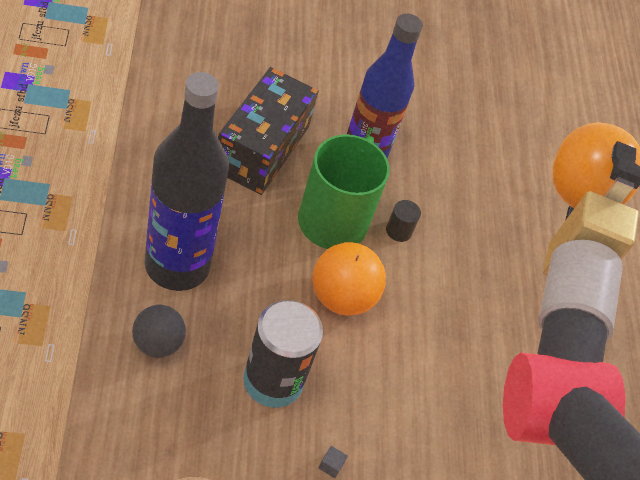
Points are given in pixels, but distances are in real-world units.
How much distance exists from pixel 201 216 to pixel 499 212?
0.440 metres

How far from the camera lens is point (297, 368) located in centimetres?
105.2

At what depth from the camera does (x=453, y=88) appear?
1.452 meters

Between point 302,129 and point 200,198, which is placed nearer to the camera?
point 200,198

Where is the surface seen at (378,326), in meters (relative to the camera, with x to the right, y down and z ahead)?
(0.067, 0.100, 1.208)

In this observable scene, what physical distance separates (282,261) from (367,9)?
467 millimetres

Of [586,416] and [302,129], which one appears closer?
[586,416]

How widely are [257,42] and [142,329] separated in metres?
0.506

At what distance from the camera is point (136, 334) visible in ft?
3.609

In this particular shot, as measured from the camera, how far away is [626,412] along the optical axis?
120.4cm

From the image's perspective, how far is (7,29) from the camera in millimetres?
2530

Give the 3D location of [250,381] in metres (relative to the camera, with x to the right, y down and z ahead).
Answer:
(-0.073, 0.149, 1.104)

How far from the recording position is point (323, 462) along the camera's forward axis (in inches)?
42.45

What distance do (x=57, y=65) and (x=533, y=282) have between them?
1570mm

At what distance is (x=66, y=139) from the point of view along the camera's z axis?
2.374 m

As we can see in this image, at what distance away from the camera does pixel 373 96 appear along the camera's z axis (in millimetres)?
1232

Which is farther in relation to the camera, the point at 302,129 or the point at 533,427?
the point at 302,129
